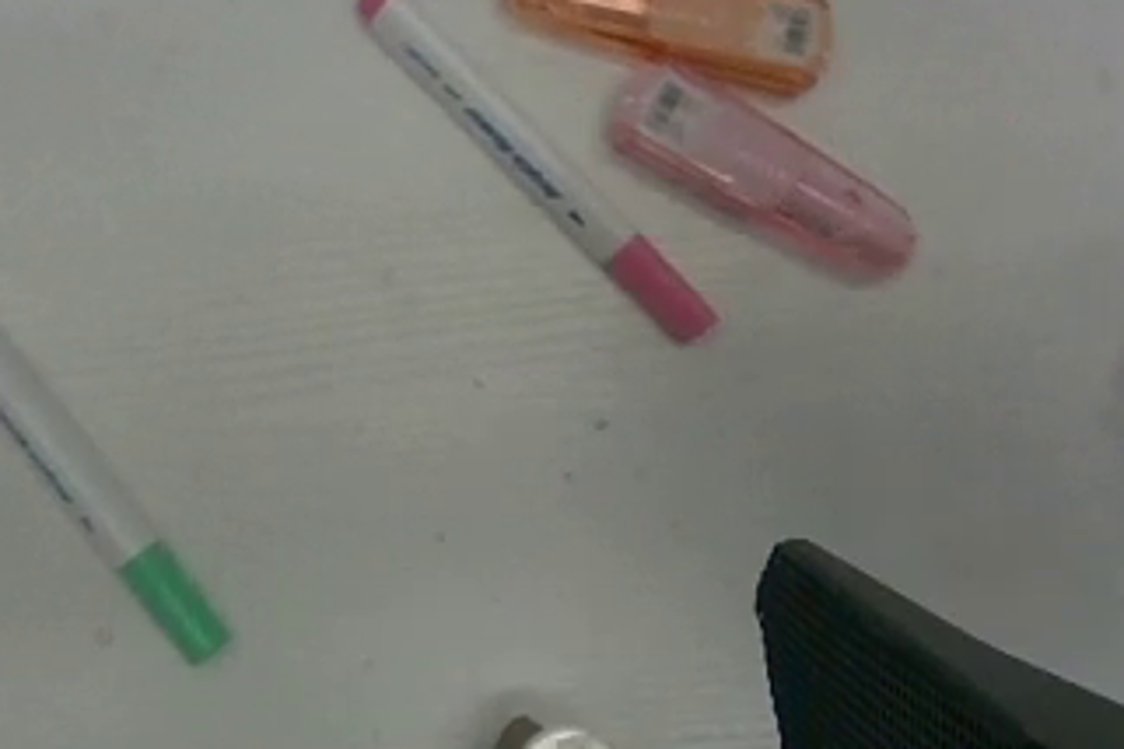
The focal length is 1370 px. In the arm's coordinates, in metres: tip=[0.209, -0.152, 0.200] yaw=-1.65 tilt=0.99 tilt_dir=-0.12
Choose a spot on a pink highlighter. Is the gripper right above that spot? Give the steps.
Pink highlighter: pixel (705, 138)
Where the gripper would land: (317, 623)
Gap right in the picture ≈ 0.096 m
Gap up in the picture ≈ 0.121 m
Picture right, in the arm's axes = (cos(yaw), sin(yaw)) = (cos(-1.65), sin(-1.65)) = (-0.079, -0.997)
Picture up, in the arm's axes = (-sin(yaw), cos(yaw)) = (0.997, -0.079)
Move = gap right × picture right + gap up × picture up = 0.096 × (-0.079, -0.997) + 0.121 × (0.997, -0.079) = (0.113, -0.105) m
New position = tip + move = (0.209, -0.152) + (0.113, -0.105) = (0.322, -0.257) m
Distance to move = √(0.113² + (-0.105)²) = 0.154 m
Lined up (within 0.02 m)? 0.154 ≥ 0.02, so no
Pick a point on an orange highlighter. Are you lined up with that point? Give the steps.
Orange highlighter: pixel (726, 26)
Where the gripper would land: (317, 623)
Gap right in the picture ≈ 0.102 m
Gap up in the picture ≈ 0.151 m
Picture right, in the arm's axes = (cos(yaw), sin(yaw)) = (cos(-1.65), sin(-1.65)) = (-0.079, -0.997)
Picture up, in the arm's axes = (-sin(yaw), cos(yaw)) = (0.997, -0.079)
Move = gap right × picture right + gap up × picture up = 0.102 × (-0.079, -0.997) + 0.151 × (0.997, -0.079) = (0.142, -0.114) m
New position = tip + move = (0.209, -0.152) + (0.142, -0.114) = (0.351, -0.266) m
Distance to move = √(0.142² + (-0.114)²) = 0.182 m
Lined up (within 0.02 m)? 0.182 ≥ 0.02, so no
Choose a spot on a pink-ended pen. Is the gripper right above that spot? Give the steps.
Pink-ended pen: pixel (393, 19)
Where the gripper would land: (317, 623)
Gap right in the picture ≈ 0.017 m
Gap up in the picture ≈ 0.151 m
Picture right, in the arm's axes = (cos(yaw), sin(yaw)) = (cos(-1.65), sin(-1.65)) = (-0.079, -0.997)
Picture up, in the arm's axes = (-sin(yaw), cos(yaw)) = (0.997, -0.079)
Move = gap right × picture right + gap up × picture up = 0.017 × (-0.079, -0.997) + 0.151 × (0.997, -0.079) = (0.149, -0.029) m
New position = tip + move = (0.209, -0.152) + (0.149, -0.029) = (0.358, -0.181) m
Distance to move = √(0.149² + (-0.029)²) = 0.152 m
Lined up (within 0.02 m)? 0.152 ≥ 0.02, so no
